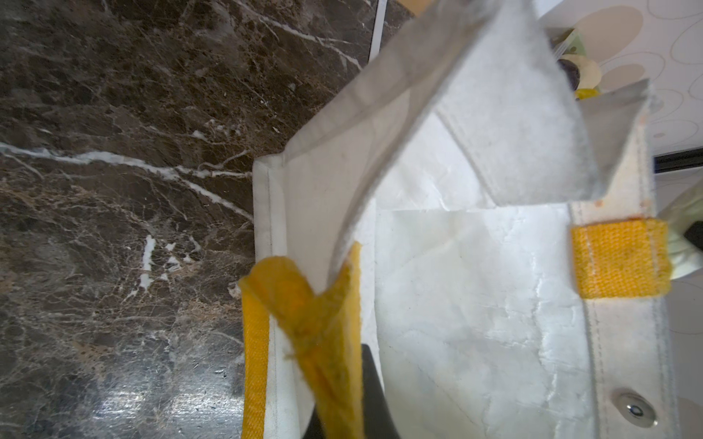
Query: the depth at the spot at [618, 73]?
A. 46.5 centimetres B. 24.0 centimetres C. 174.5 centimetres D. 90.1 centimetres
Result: A. 46.5 centimetres
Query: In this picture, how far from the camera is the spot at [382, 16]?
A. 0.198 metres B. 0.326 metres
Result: B. 0.326 metres
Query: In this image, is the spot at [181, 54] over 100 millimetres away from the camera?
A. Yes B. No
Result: A. Yes
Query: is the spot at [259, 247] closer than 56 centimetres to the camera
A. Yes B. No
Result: A. Yes
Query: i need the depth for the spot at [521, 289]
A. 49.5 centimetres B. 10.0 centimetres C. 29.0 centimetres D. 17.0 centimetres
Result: D. 17.0 centimetres
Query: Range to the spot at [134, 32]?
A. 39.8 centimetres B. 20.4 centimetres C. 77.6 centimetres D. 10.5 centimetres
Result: B. 20.4 centimetres
